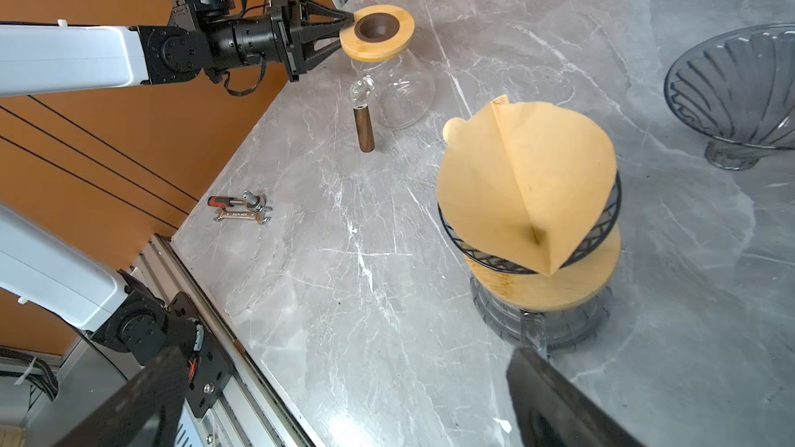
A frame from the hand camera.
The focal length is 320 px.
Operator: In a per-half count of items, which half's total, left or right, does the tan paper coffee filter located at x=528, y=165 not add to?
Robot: left
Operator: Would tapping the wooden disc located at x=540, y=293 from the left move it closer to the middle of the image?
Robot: no
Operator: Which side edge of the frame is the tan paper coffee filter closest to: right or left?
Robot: right
